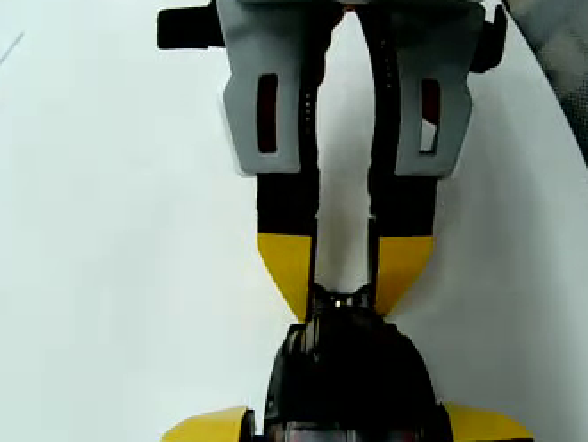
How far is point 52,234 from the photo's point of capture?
20.6cm

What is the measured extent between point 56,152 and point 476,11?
0.907 feet

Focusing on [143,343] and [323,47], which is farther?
[143,343]

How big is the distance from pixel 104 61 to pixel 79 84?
31 millimetres

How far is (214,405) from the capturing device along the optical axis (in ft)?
0.507

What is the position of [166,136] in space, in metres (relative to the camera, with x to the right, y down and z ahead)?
(-0.084, -0.054, 0.233)

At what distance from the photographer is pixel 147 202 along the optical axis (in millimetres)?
210

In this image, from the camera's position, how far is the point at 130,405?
156 millimetres

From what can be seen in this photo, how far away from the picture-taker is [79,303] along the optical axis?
0.600ft

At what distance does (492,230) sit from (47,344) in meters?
0.256

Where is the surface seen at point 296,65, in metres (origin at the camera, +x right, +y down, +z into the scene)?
(-0.001, -0.051, 0.117)

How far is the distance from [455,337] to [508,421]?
83 millimetres

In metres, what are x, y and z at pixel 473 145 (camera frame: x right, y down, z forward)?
(0.109, -0.048, 0.211)

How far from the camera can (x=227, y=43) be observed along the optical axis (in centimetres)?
11.6

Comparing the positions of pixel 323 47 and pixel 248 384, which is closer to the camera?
pixel 323 47

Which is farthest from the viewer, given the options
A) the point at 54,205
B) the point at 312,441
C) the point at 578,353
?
the point at 54,205

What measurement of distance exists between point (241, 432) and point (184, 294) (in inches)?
3.96

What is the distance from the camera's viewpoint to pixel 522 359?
149 mm

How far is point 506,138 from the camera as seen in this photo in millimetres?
213

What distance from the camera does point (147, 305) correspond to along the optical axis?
0.180m

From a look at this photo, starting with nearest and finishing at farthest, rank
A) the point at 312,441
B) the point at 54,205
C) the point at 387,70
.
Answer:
the point at 312,441, the point at 387,70, the point at 54,205

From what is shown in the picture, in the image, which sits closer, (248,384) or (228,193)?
(248,384)

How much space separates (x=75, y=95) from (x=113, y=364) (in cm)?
22.4
